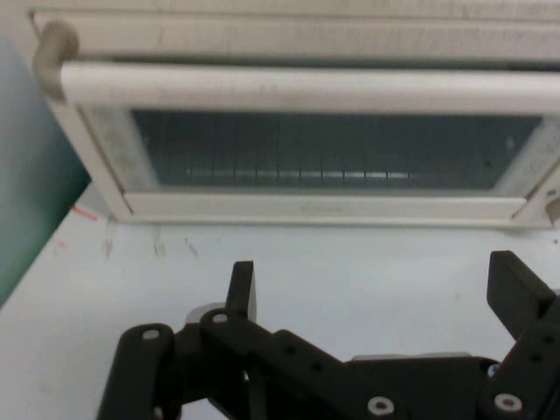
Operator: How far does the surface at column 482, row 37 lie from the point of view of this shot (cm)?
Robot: 33.5 centimeters.
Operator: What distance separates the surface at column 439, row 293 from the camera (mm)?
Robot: 555 millimeters.
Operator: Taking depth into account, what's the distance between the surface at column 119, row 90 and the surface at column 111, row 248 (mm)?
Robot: 317 millimeters.
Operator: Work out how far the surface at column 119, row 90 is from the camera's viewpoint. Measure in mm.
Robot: 313 millimeters.
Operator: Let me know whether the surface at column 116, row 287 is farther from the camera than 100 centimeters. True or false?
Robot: False.
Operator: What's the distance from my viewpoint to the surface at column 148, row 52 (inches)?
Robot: 13.8 inches.
